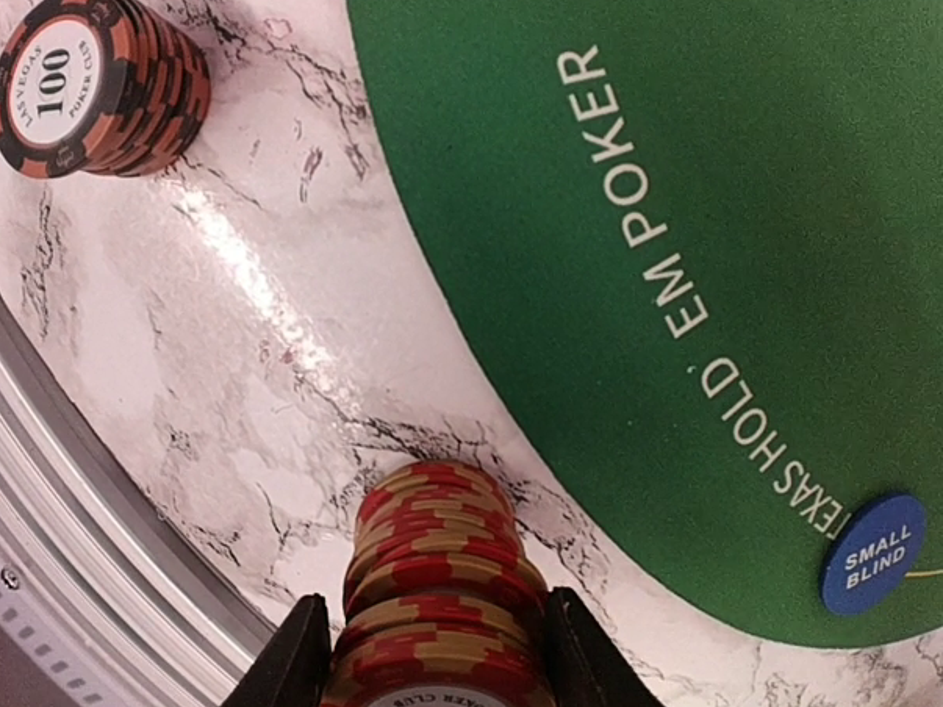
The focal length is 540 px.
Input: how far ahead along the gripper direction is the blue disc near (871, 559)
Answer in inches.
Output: The approach-axis offset between the TCP and the blue disc near (871, 559) is 0.9 in.
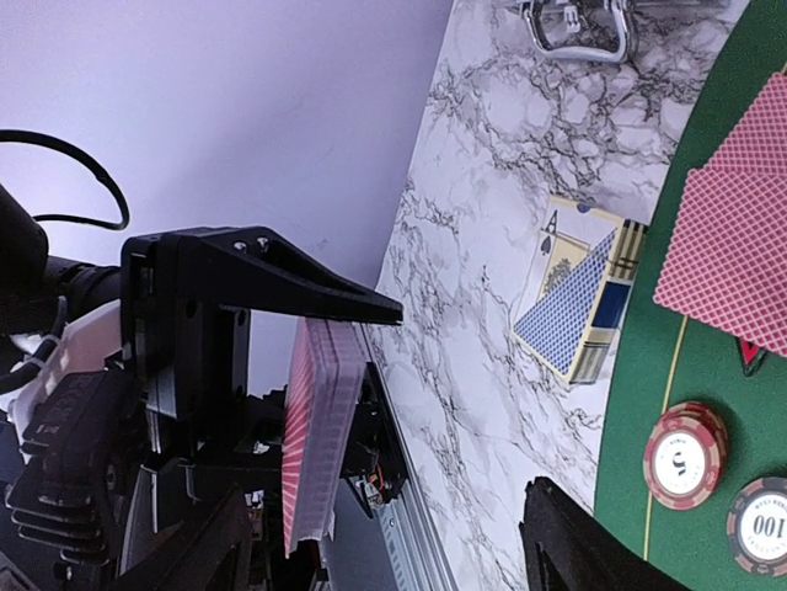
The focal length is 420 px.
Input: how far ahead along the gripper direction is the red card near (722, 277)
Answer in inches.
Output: The approach-axis offset between the TCP and the red card near (722, 277) is 2.2 in.
